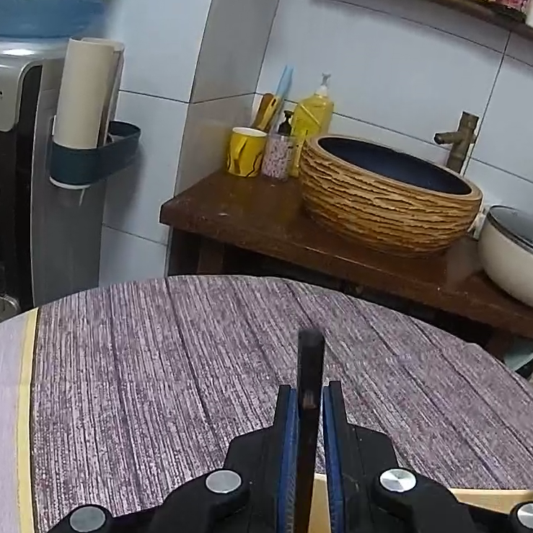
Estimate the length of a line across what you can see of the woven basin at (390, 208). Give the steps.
Actual size ~ 34.8 cm
Edges: (296, 170), (469, 229)
Apparent size = sqrt((469 - 296)**2 + (229 - 170)**2) = 183 px
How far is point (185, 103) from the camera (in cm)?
74.1
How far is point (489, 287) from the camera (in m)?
0.807
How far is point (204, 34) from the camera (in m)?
0.681
